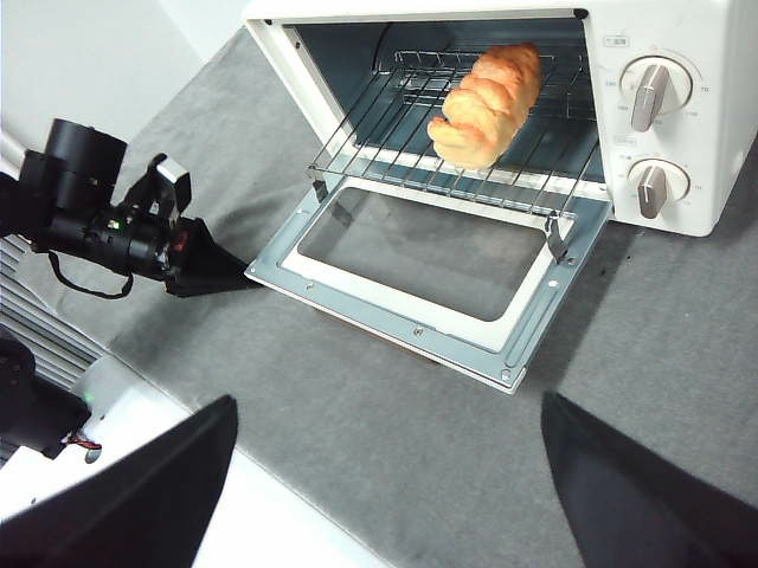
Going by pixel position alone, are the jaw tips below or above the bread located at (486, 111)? below
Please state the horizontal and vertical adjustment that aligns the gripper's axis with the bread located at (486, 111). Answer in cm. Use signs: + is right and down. [7, -5]
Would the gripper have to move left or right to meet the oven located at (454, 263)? right
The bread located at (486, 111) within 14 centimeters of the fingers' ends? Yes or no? no
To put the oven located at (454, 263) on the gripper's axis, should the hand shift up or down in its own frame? down
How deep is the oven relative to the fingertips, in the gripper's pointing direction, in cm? 34
